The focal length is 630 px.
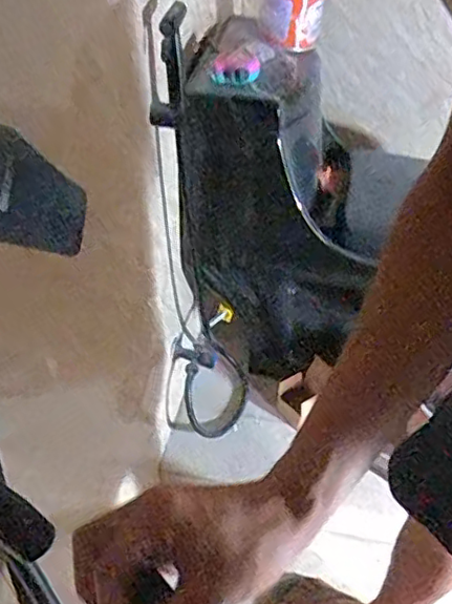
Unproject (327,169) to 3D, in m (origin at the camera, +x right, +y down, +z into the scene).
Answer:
(0.189, -0.242, 1.177)

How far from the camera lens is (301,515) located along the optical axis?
13.18 inches

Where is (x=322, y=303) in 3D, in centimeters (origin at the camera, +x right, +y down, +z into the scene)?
(20.2, 0.3, 130.9)

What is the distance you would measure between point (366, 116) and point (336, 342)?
48.9 cm

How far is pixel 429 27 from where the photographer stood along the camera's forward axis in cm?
132.9

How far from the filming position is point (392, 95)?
1363 mm

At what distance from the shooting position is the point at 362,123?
1.373 meters

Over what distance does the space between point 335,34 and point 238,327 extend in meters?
0.624

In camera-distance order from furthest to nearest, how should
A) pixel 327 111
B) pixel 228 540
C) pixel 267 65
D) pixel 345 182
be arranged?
pixel 327 111, pixel 345 182, pixel 267 65, pixel 228 540

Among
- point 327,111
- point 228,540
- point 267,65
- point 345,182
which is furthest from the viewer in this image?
point 327,111

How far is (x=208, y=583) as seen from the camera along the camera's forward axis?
31.3cm

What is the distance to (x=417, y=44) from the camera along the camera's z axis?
4.385 ft

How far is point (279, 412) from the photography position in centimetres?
129.4

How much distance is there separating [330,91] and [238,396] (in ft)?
2.172

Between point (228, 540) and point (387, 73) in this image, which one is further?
point (387, 73)

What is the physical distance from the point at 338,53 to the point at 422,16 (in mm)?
185

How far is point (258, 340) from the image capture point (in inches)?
51.04

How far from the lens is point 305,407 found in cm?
125.0

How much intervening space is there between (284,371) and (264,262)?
0.782 ft

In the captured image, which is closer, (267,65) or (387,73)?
(267,65)

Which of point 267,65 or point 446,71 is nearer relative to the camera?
point 267,65

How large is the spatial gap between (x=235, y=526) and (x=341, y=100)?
1182 mm

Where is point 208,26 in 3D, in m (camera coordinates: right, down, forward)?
(-0.029, -0.470, 1.128)
